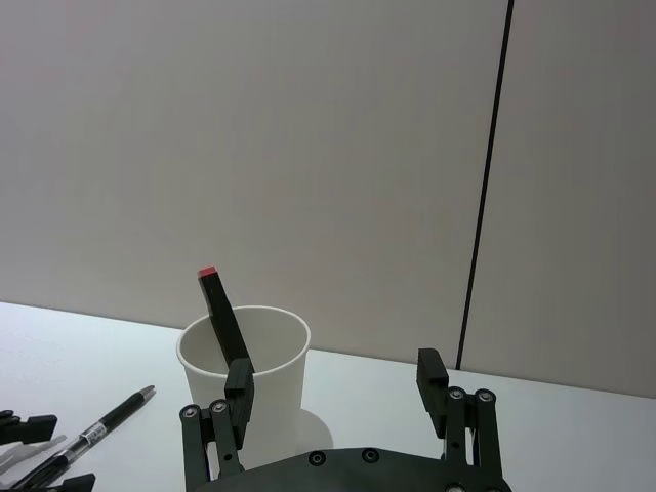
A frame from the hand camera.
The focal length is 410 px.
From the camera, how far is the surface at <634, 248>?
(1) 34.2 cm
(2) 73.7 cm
(1)
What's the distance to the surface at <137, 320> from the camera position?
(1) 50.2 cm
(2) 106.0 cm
(1)
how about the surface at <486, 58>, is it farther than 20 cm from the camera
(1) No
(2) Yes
(2)
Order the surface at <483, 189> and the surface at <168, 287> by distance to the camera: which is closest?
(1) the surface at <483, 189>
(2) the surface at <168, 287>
(1)
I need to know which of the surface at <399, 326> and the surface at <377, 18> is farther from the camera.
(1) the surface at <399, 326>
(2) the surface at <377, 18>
(1)
